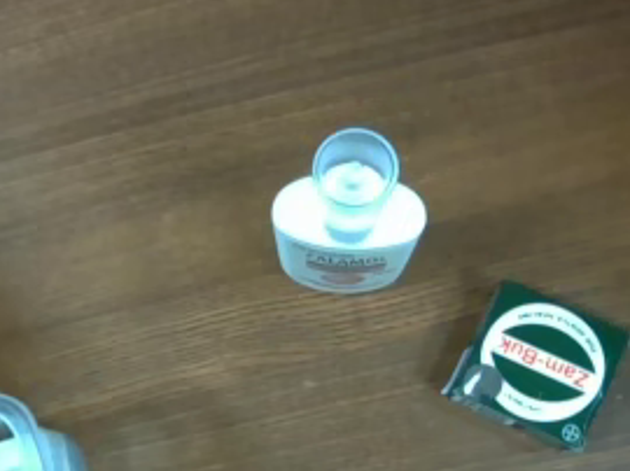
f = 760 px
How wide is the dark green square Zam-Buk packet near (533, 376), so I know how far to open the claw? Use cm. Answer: 6.3 cm
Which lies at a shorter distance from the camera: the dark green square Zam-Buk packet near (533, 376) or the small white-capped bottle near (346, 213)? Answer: the small white-capped bottle
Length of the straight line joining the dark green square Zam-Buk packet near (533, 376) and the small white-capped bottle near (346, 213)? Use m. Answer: 0.137 m
